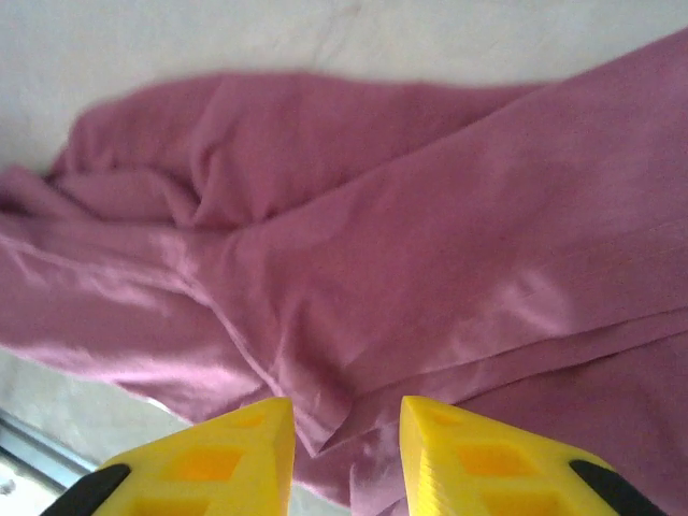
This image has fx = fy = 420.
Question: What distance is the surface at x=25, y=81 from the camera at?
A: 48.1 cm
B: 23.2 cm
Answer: B

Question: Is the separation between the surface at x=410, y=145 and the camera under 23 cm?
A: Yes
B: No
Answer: A

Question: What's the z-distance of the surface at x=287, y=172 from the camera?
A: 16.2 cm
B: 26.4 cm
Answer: A

